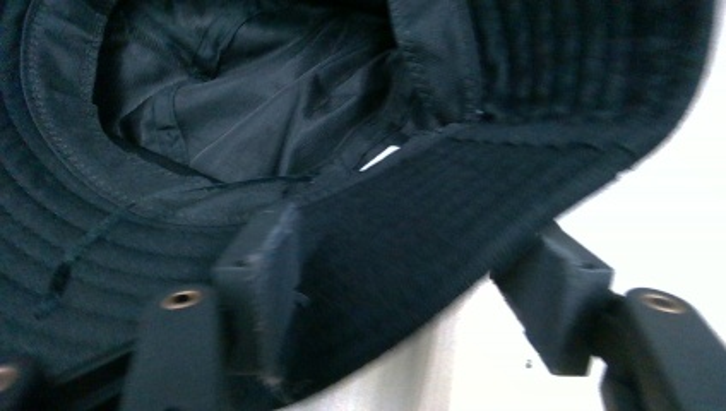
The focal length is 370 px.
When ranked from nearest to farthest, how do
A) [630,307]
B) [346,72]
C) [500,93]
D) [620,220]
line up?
[630,307]
[500,93]
[620,220]
[346,72]

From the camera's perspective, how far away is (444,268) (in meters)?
0.08

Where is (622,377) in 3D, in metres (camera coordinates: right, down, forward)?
(0.044, 0.029, 0.063)

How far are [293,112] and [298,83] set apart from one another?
18 mm

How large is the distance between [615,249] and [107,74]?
0.956 ft

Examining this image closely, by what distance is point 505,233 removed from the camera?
3.28 inches

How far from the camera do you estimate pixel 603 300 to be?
7.0cm

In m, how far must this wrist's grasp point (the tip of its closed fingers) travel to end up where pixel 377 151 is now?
0.09

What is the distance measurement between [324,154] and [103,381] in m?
0.15

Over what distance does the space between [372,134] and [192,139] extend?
0.11 m

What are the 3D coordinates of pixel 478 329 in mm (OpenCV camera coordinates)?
(50, 54, 161)

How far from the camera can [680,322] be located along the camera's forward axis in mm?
61

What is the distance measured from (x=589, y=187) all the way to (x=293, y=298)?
7.4 cm

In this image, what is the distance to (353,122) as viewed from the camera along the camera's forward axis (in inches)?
8.14

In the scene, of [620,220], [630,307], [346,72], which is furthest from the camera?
[346,72]

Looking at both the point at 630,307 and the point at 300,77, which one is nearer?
the point at 630,307

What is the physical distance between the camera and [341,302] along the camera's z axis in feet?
0.28

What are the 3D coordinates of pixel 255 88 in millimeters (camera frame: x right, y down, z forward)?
(-64, -70, 222)

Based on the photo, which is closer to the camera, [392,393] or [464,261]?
[464,261]

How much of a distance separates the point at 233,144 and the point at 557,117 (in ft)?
0.54

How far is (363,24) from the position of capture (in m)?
0.23

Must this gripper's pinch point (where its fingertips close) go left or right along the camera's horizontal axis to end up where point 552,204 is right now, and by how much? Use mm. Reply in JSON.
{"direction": "right", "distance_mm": 34}

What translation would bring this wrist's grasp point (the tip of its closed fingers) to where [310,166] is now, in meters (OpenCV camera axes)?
(-0.038, -0.029, 0.089)

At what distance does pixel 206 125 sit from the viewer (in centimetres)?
22.1

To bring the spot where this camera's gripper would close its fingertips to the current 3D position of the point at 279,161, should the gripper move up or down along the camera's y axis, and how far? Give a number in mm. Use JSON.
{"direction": "up", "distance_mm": 32}

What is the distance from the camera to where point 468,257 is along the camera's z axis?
82 millimetres

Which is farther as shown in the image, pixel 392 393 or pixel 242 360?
pixel 392 393
